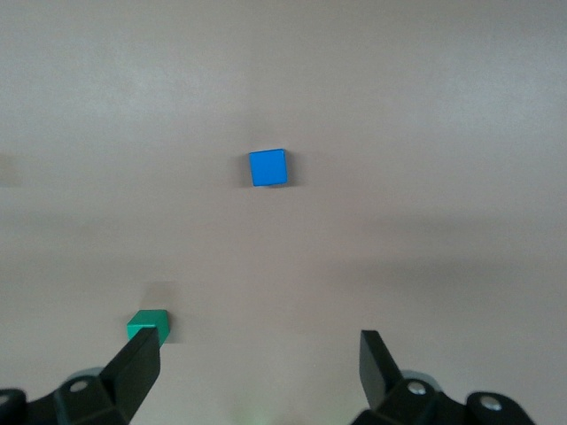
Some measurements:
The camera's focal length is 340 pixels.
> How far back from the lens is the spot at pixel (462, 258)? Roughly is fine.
Around 0.57m.
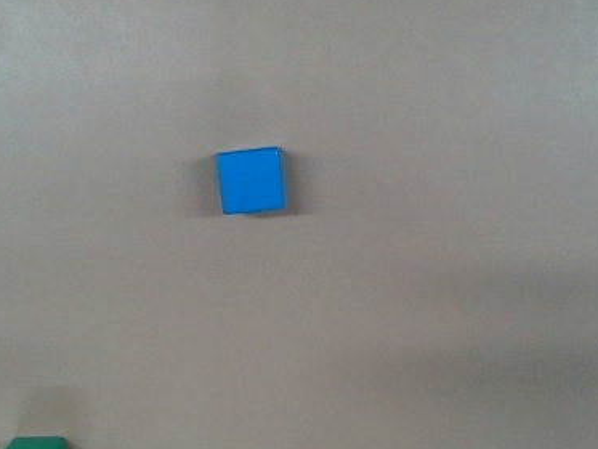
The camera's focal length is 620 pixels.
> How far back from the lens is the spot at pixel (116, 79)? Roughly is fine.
Around 0.53m.
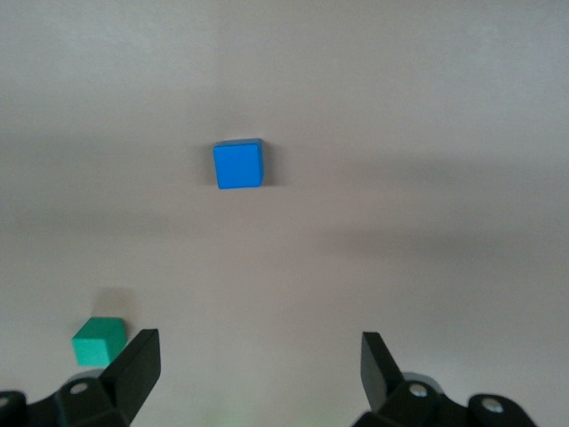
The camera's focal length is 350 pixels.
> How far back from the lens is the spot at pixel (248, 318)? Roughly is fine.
Around 0.51m.
